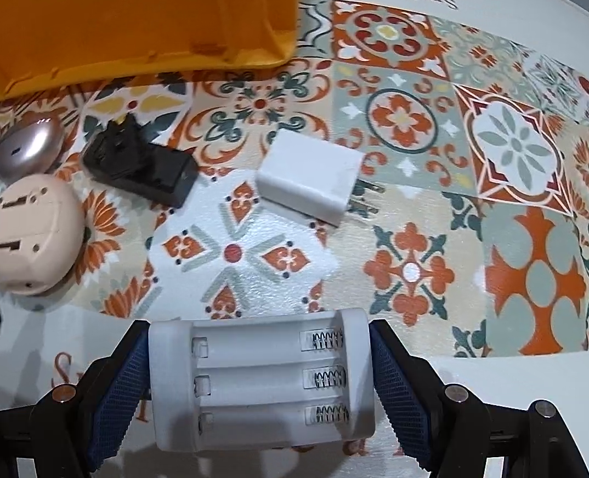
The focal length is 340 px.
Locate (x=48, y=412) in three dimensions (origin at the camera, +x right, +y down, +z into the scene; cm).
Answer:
(-5.6, 4.1, 5.6)

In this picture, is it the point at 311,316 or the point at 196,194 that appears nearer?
the point at 311,316

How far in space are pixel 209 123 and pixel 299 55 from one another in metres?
0.088

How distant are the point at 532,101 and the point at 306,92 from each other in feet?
0.660

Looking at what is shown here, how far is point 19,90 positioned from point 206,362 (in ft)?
0.929

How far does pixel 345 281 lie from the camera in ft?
0.545

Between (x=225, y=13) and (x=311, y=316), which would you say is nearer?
(x=311, y=316)

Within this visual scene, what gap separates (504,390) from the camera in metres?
0.146

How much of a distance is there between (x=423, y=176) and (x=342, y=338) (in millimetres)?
121

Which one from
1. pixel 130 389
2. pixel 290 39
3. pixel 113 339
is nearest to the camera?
pixel 130 389

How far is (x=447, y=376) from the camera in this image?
0.150 metres

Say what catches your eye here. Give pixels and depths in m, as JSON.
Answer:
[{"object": "white battery holder", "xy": [263, 381], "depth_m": 0.106}]

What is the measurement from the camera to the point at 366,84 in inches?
8.36

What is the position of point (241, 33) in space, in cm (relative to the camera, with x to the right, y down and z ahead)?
(-3.1, -13.1, 18.5)

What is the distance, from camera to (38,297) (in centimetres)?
15.7

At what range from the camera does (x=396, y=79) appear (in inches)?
8.48

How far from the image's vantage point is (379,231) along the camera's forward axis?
0.576 ft

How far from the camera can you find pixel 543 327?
0.158m
